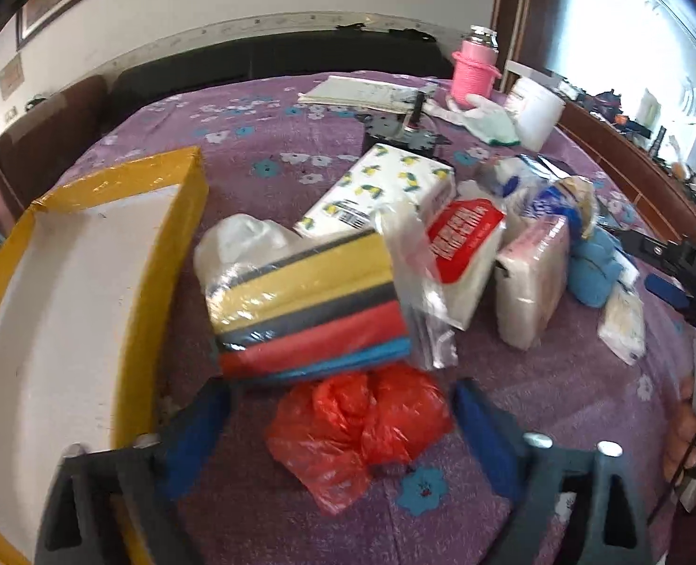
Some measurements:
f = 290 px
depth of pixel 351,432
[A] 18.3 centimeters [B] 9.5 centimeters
B
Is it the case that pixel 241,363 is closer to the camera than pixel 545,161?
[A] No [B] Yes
B
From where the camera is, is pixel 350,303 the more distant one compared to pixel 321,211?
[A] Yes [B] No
B
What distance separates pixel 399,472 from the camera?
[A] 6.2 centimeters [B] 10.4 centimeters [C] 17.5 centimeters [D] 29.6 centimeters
B
